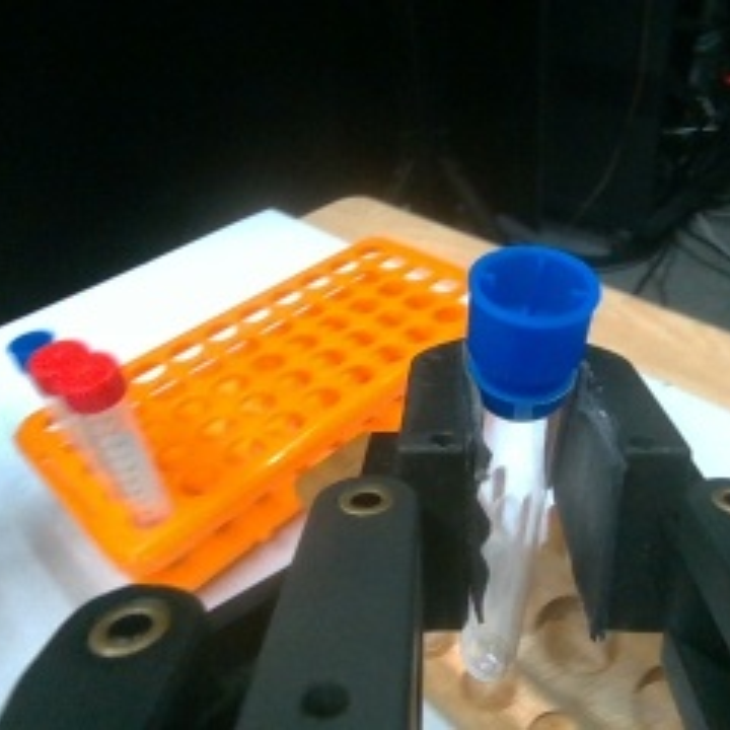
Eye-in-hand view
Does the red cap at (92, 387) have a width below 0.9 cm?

No.

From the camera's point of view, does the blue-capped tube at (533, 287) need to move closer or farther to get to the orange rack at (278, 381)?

Farther.

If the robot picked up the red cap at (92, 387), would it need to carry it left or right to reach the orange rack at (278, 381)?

Right.

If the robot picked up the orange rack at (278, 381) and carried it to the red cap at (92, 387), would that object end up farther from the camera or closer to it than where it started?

Closer.

